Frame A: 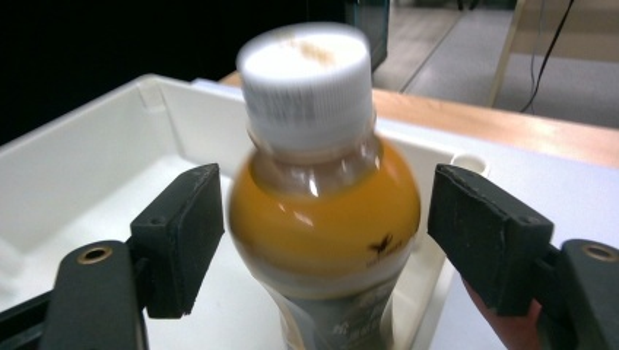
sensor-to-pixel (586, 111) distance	1428 millimeters
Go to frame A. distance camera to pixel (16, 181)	230 millimeters
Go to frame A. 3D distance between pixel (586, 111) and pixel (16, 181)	1919 millimeters
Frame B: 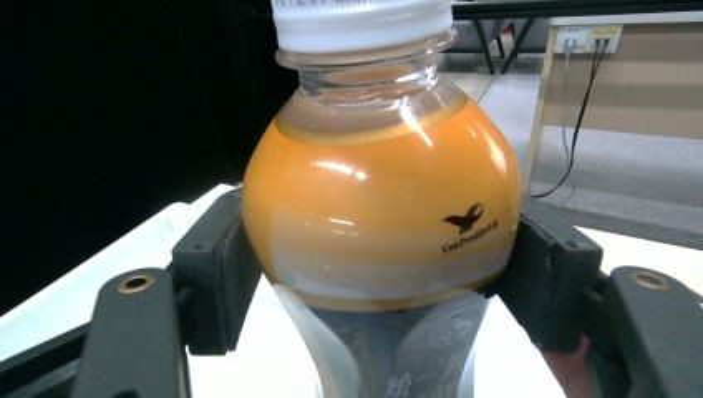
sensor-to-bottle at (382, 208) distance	63 millimeters
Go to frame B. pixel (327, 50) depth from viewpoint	64 millimeters
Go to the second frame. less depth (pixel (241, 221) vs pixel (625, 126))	Pixel (241, 221)
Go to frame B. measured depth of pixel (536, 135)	1389 millimeters
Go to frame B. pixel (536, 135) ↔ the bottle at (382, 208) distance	1525 millimeters
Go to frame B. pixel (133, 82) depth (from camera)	1044 millimeters
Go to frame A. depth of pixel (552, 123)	339 millimeters
